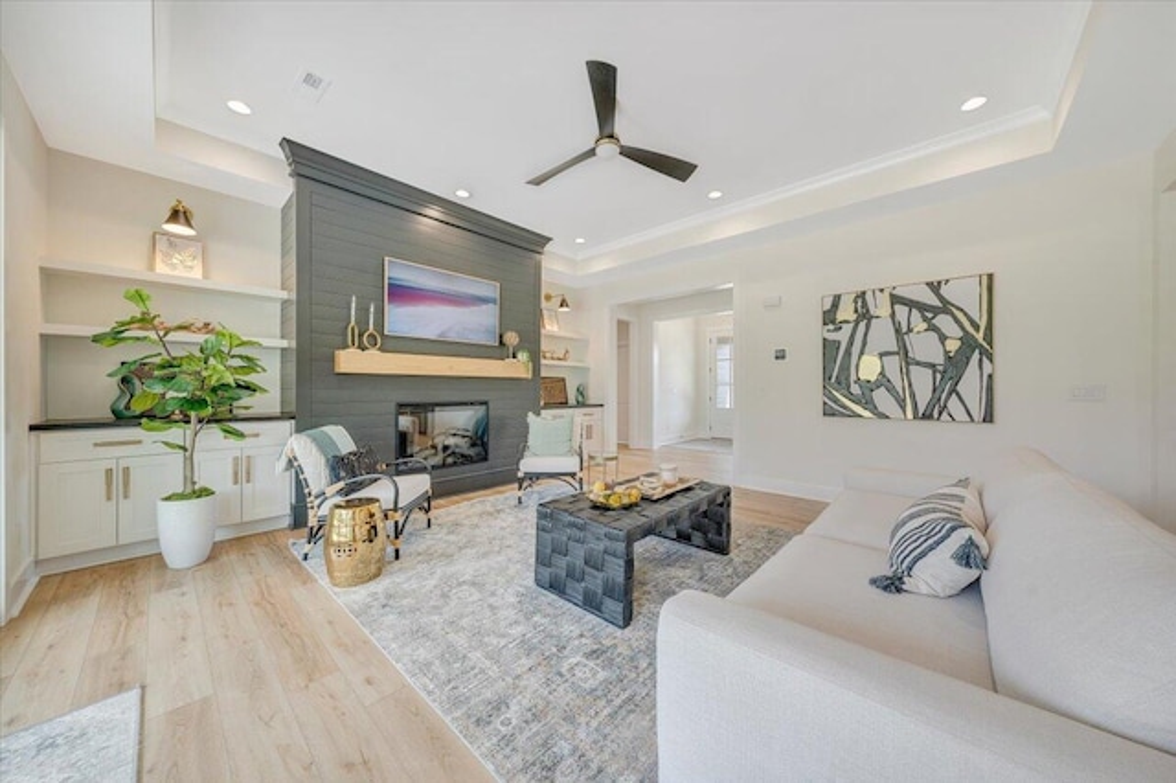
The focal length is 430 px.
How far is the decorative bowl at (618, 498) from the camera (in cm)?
236.7
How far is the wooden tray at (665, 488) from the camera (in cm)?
261.1
